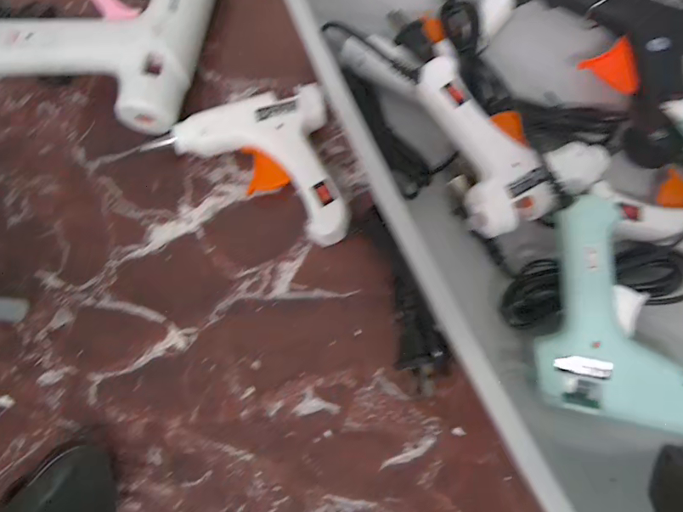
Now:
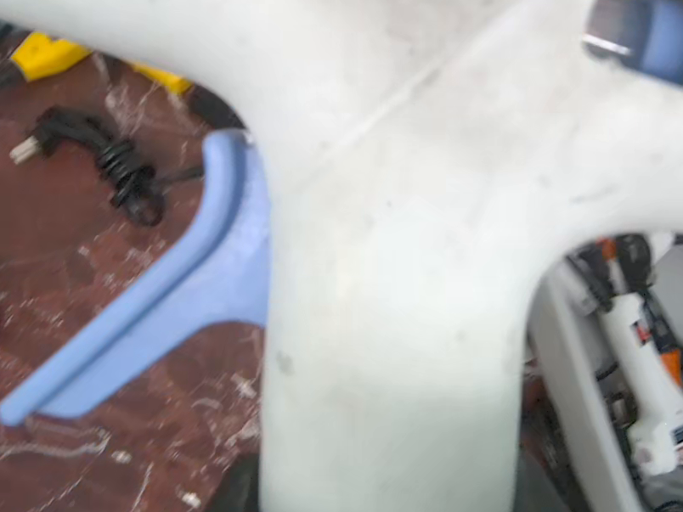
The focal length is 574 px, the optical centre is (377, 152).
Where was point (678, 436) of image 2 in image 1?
[515, 189]
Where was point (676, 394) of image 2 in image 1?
[510, 147]
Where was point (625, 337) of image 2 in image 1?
[438, 102]
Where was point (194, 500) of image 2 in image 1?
[7, 401]
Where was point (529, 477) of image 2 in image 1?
on the gripper
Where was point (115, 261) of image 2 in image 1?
out of view
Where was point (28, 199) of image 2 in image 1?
out of view
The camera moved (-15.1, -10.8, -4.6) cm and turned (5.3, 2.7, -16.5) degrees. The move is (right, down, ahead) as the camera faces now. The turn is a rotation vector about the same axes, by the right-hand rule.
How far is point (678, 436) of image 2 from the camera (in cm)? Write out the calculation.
In image 1: (515, 189)
Lens distortion: small, but non-square pixels can throw off triangulation
Depth by eye ≈ 38.5 cm
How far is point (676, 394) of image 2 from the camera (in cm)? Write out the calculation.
In image 1: (510, 147)
Lens distortion: small, but non-square pixels can throw off triangulation
Depth by eye ≈ 39.7 cm
